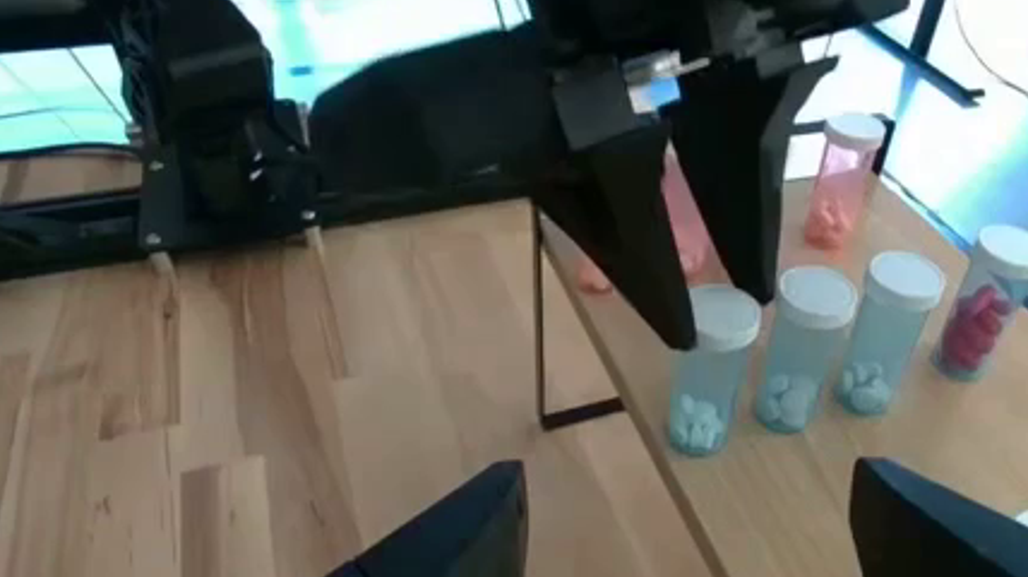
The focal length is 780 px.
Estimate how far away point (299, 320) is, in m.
0.542
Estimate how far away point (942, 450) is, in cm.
29.8
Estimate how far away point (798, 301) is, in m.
0.259
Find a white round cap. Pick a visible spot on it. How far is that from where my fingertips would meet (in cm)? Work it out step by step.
Where the fingertips would meet: pixel (704, 488), depth ≈ 10.9 cm
White round cap: pixel (817, 294), depth ≈ 26.3 cm
Forward = object depth - fingertip depth = 26.3 - 10.9 = 15.4 cm
Right of the fingertips ≈ 5.3 cm
Down from the fingertips ≈ -3.9 cm
Straight-line distance = √(forward² + right² + down²) = √(15.4² + 5.3² + (-3.9)²) = 16.7 cm
